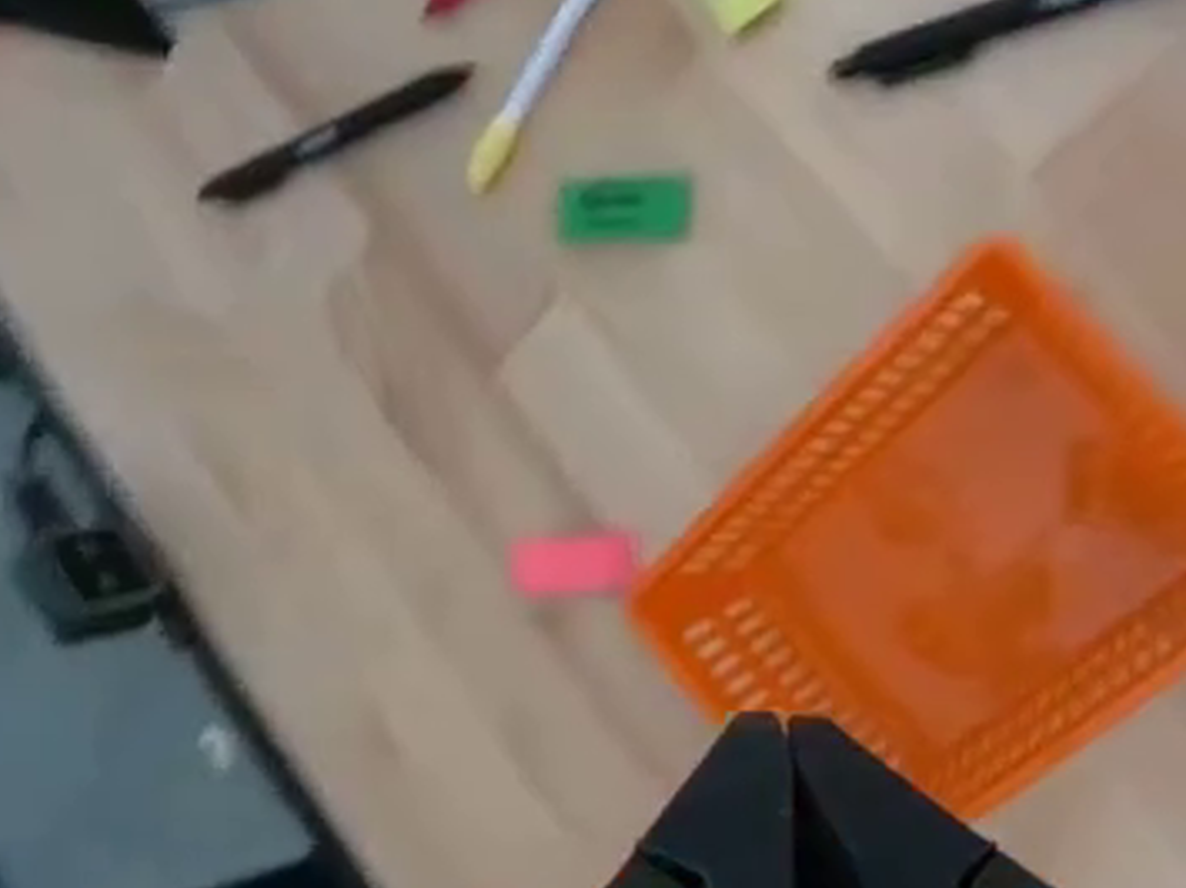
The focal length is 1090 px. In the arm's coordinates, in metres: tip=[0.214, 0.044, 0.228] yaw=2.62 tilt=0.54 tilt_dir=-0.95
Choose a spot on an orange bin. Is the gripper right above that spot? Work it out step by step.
Orange bin: pixel (990, 549)
Where the gripper would land: (1109, 534)
Offset right in the image ≈ -0.034 m
Offset up in the image ≈ -0.007 m
Image right, in the arm's axes = (cos(yaw), sin(yaw)) = (cos(2.62), sin(2.62)) = (-0.867, 0.498)
Image up, in the arm's axes = (-sin(yaw), cos(yaw)) = (-0.498, -0.867)
Move = offset right × image right + offset up × image up = -0.034 × (-0.867, 0.498) + (-0.007) × (-0.498, -0.867) = (0.033, -0.011) m
Target = tip + move = (0.214, 0.044) + (0.033, -0.011) = (0.247, 0.033) m
Length of the move = √(0.033² + (-0.011)²) = 0.035 m
Lined up (within 0.02 m)? 0.035 ≥ 0.02, so no
